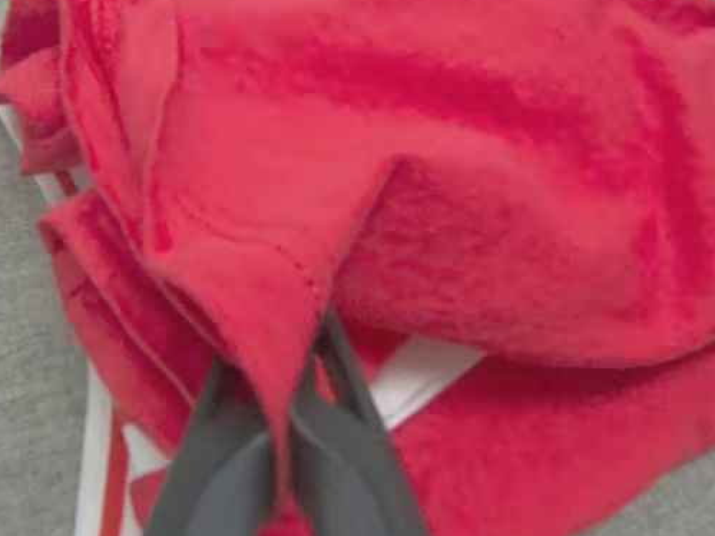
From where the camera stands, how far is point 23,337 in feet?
0.45

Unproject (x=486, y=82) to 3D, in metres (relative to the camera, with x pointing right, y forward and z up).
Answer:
(0.028, 0.157, 0.041)

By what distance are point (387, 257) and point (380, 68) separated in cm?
5.0

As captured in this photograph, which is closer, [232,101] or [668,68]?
[232,101]

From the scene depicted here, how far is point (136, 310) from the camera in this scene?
113 millimetres

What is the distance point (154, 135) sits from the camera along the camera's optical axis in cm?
12.3

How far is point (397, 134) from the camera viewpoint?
14.4cm

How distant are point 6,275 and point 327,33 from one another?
8.8cm

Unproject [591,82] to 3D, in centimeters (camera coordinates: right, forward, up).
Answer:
(5.3, 16.4, 4.2)

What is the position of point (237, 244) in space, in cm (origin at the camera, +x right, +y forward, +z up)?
(-1.8, 10.5, 0.3)

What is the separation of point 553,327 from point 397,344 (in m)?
0.03

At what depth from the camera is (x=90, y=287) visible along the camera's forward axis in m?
0.13

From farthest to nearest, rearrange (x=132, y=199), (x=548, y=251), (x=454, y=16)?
(x=454, y=16) > (x=548, y=251) > (x=132, y=199)

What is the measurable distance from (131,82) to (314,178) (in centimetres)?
4.0

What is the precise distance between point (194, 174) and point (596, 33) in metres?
0.11

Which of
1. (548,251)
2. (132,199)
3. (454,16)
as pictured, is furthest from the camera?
(454,16)

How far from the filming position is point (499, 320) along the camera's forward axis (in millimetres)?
134

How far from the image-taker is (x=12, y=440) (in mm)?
123

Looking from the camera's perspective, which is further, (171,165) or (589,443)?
(589,443)

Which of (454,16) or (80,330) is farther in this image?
(454,16)

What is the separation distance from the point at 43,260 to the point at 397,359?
0.08m

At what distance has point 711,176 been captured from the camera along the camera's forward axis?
0.518 feet

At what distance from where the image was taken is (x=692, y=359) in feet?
0.53
